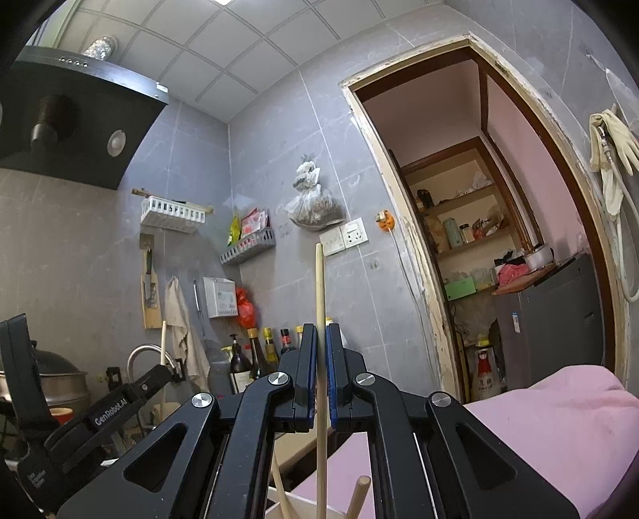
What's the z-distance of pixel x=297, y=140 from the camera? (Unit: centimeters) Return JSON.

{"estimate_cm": 101.2}

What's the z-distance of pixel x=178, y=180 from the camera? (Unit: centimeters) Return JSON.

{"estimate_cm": 94.3}

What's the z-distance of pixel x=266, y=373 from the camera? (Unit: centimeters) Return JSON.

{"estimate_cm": 75.3}

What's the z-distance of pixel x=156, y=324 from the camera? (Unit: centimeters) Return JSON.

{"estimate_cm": 68.9}

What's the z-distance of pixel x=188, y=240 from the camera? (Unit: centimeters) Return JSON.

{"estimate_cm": 92.3}

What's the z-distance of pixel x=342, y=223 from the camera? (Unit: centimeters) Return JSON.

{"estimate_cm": 85.0}

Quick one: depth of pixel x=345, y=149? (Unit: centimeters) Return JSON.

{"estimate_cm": 88.0}

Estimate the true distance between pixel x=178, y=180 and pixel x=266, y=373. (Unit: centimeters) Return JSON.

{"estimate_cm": 90.1}

